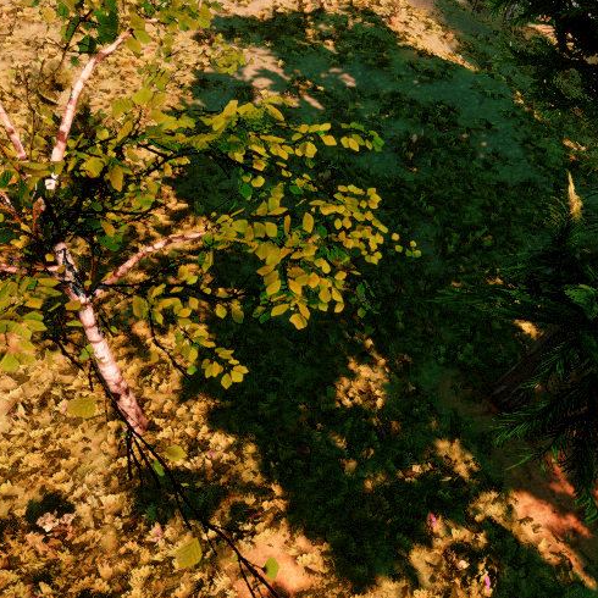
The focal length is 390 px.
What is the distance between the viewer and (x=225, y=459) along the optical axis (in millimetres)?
6865

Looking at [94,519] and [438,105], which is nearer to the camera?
[94,519]

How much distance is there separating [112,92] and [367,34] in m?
8.98

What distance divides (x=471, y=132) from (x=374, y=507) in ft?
37.8

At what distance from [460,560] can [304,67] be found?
572 inches

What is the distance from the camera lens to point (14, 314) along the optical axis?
375 centimetres

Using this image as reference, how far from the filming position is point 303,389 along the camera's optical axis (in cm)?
772

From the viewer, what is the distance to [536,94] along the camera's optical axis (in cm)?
481

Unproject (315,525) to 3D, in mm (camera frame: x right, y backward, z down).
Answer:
(279, -5990, 3611)

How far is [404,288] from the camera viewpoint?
9.55 m

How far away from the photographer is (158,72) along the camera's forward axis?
4887mm

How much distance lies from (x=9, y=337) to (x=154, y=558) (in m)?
5.41

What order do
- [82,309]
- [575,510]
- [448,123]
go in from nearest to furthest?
1. [82,309]
2. [575,510]
3. [448,123]

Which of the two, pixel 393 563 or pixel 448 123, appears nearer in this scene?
pixel 393 563

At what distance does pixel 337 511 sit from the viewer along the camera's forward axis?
6.14 m

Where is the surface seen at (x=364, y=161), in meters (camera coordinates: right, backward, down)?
(2.02, -11.89, -4.09)

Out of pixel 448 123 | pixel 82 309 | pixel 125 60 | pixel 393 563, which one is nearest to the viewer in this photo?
pixel 82 309

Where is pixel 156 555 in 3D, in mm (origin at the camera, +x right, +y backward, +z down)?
(-2099, -5830, 3856)

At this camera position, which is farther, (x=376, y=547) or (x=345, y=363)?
(x=345, y=363)

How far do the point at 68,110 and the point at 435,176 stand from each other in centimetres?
967

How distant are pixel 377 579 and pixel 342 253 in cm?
492

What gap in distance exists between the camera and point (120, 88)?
1333cm

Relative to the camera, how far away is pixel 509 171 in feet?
38.3
